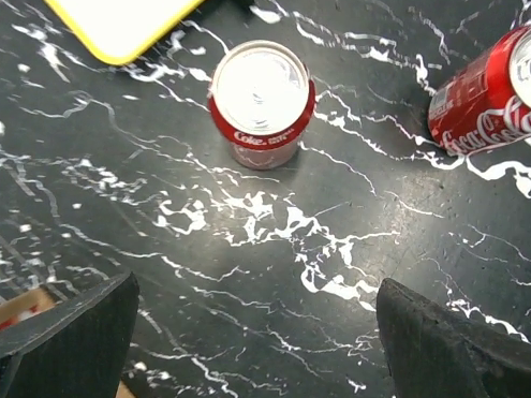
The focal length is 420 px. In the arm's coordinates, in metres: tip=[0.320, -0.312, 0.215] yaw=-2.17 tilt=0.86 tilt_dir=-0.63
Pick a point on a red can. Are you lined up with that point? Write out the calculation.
Red can: pixel (528, 85)
Where the gripper would land if lowered straight down: (252, 253)
Offset right in the picture ~ 0.158 m
Offset up in the picture ~ 0.103 m
Picture right, in the arm's axes = (cos(yaw), sin(yaw)) = (cos(-2.17), sin(-2.17)) = (-0.564, -0.826)
Picture up, in the arm's axes = (-sin(yaw), cos(yaw)) = (0.826, -0.564)
Move = offset right * picture right + offset up * picture up = 0.158 * (-0.564, -0.826) + 0.103 * (0.826, -0.564) = (-0.004, -0.189) m
Target = tip + move = (0.320, -0.312) + (-0.004, -0.189) = (0.316, -0.501) m
Distance to move = sqrt((-0.004)**2 + (-0.189)**2) = 0.189 m
Lined up (within 0.02 m)? 0.189 >= 0.02, so no
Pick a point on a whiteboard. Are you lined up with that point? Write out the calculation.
Whiteboard: pixel (118, 13)
Where the gripper would land if lowered straight down: (252, 253)
Offset right in the picture ~ -0.099 m
Offset up in the picture ~ 0.181 m
Picture right, in the arm's axes = (cos(yaw), sin(yaw)) = (cos(-2.17), sin(-2.17)) = (-0.564, -0.826)
Picture up, in the arm's axes = (-sin(yaw), cos(yaw)) = (0.826, -0.564)
Move = offset right * picture right + offset up * picture up = -0.099 * (-0.564, -0.826) + 0.181 * (0.826, -0.564) = (0.205, -0.020) m
Target = tip + move = (0.320, -0.312) + (0.205, -0.020) = (0.525, -0.332) m
Distance to move = sqrt(0.205**2 + (-0.020)**2) = 0.206 m
Lined up (within 0.02 m)? 0.206 >= 0.02, so no
